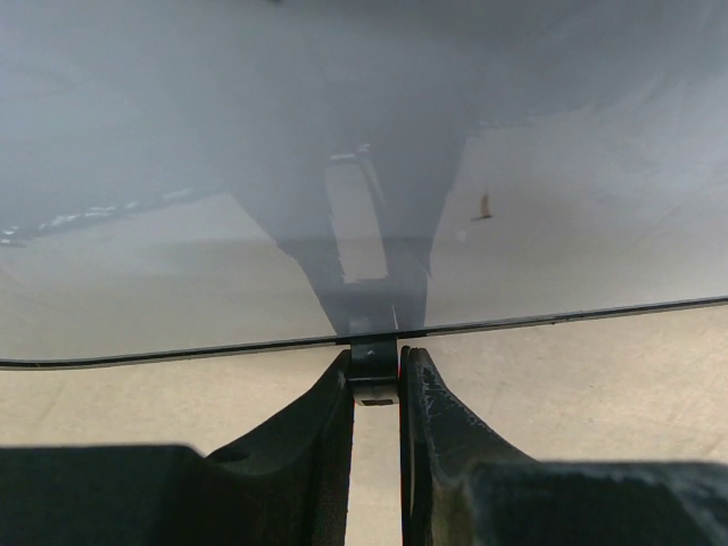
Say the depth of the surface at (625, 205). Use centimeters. approximately 15.7 centimeters
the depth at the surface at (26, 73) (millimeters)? approximately 146 millimeters
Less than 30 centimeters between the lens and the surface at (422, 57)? yep
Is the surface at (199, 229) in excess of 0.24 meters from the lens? nope
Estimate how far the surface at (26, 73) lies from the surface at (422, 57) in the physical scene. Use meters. approximately 0.111 meters
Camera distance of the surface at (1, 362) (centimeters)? approximately 16.4 centimeters
